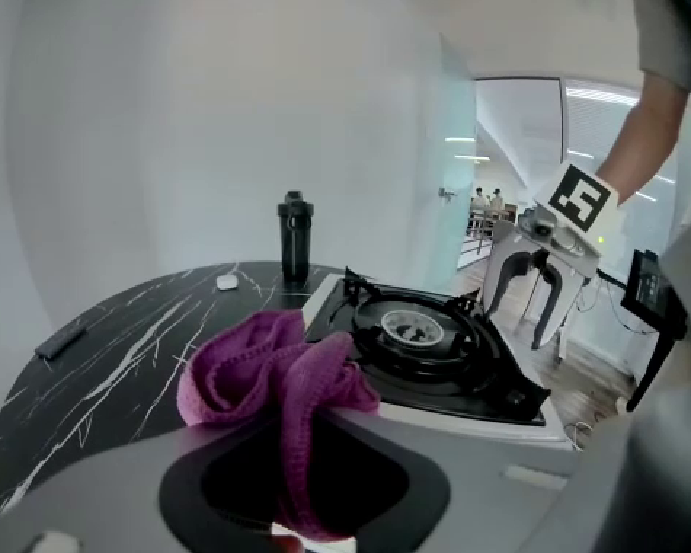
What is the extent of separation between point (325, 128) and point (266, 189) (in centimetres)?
43.6

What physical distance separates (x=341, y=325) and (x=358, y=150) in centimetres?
119.6

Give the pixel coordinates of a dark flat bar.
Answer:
(66,345)

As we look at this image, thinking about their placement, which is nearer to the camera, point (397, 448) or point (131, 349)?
point (397, 448)

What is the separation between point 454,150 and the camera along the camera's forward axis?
1847 millimetres

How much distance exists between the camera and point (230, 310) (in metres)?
0.377

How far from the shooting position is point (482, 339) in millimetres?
229

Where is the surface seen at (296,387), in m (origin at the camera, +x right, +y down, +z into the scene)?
(-0.022, 0.053, 0.094)

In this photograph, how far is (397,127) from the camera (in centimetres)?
130.8

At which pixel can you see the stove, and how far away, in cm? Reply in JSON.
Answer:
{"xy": [429, 342], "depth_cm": 21.4}

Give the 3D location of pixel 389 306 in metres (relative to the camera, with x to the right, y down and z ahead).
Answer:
(0.056, 0.037, 0.280)

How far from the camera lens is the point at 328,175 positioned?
1.078 m

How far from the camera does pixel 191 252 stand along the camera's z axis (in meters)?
0.734

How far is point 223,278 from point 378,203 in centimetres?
114.7

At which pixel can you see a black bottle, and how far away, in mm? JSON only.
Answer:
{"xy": [294, 237], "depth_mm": 512}

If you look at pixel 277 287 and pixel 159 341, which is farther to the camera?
pixel 277 287

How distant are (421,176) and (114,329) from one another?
187.4 cm

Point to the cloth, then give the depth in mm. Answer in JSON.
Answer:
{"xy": [277, 379], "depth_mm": 96}

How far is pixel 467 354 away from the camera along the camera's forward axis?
7.63 inches

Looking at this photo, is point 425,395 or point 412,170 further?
point 412,170

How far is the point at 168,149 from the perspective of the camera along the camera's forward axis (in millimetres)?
575
